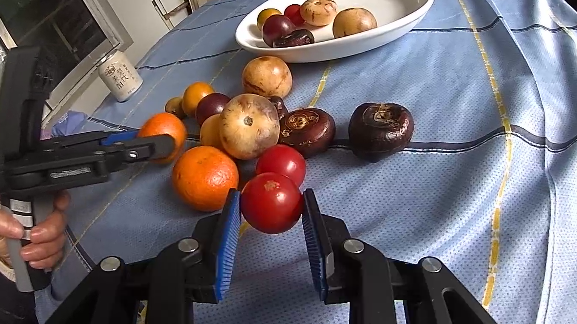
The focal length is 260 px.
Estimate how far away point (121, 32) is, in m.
1.290
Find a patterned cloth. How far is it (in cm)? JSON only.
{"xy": [465, 87], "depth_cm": 16.4}
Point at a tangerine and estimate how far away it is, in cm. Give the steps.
Position in the image: (202, 175)
Edge pixels: (186, 202), (223, 152)
Size in the image = √((223 − 186)² + (202 − 152)²) = 62 px
Actual size ≈ 4.1 cm
Depth = focal length × actual size ÷ size in the image = 260 × 4.1 ÷ 62 = 17.2 cm
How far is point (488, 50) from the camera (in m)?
0.176
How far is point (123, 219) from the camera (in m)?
0.199
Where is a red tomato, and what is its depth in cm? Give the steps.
Position in the image: (269, 200)
Edge pixels: (271, 172), (271, 233)
Size in the image = 233 − 172 = 61 px
Actual size ≈ 2.8 cm
Depth = focal length × actual size ÷ size in the image = 260 × 2.8 ÷ 61 = 11.9 cm
